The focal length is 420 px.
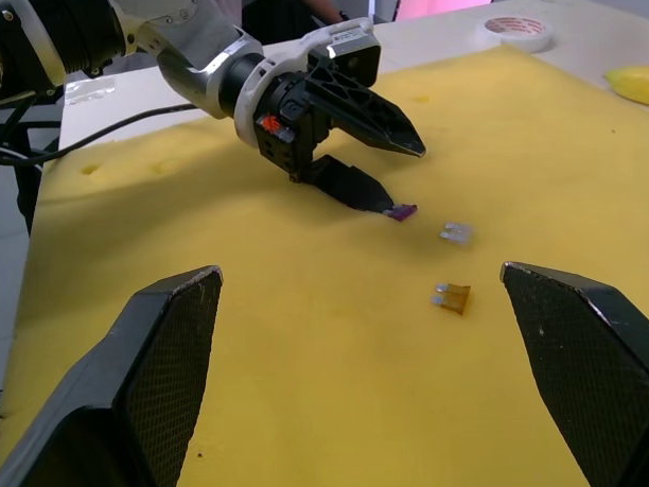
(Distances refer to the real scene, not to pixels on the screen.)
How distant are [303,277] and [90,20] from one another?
0.194 m

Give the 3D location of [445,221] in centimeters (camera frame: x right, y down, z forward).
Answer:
(7.9, -1.5, 27.4)

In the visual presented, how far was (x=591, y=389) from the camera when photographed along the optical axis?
0.233 ft

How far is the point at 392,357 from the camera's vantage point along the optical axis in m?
0.204

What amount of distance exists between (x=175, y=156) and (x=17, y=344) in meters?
0.181

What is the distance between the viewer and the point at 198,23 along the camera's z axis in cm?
27.4

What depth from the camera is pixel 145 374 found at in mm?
62

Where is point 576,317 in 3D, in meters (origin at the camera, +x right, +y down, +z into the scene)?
(0.045, 0.013, 0.075)

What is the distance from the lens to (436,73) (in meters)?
0.461

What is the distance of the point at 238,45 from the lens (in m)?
0.280

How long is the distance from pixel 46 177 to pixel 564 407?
388 mm

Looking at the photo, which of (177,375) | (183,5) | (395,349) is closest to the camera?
(177,375)

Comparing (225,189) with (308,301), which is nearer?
(308,301)

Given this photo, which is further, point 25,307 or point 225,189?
point 225,189

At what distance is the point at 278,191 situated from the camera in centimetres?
30.5

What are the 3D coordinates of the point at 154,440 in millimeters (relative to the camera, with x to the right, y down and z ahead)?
(-26, 30, 64)

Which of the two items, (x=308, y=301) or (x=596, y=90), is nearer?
(x=308, y=301)

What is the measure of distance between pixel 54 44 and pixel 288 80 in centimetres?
13.4

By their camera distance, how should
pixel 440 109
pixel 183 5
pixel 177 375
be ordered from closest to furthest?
pixel 177 375 → pixel 183 5 → pixel 440 109

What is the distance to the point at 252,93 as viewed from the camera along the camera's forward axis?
26.2 cm

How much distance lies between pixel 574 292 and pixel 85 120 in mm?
453

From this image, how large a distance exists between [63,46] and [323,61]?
0.497 feet

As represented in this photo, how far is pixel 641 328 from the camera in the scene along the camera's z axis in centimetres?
6.6
